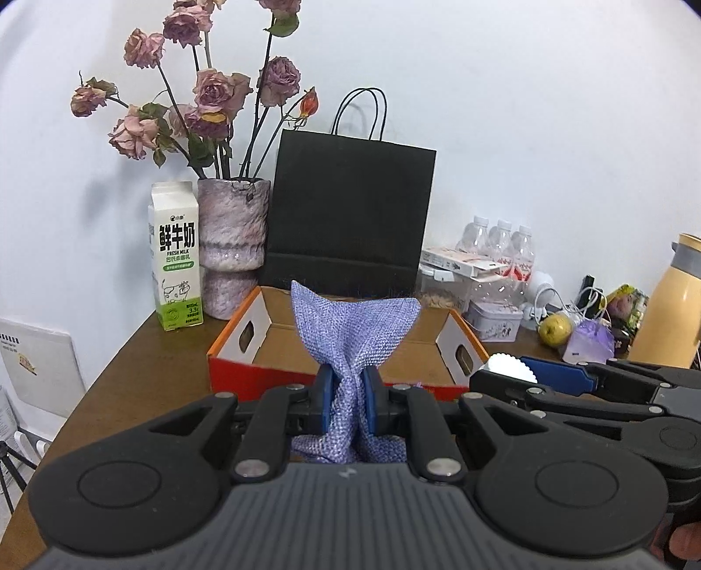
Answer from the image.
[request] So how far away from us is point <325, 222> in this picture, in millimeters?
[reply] Roughly 511 mm from the viewpoint.
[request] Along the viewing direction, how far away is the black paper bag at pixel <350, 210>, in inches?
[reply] About 20.0 in.
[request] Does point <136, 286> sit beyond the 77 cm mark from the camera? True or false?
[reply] False
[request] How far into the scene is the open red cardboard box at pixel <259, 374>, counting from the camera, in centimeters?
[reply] Depth: 31.3 cm.
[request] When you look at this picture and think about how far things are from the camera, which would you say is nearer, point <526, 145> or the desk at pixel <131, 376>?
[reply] Looks like the desk at pixel <131, 376>.
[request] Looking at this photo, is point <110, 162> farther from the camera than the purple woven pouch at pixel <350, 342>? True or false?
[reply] True
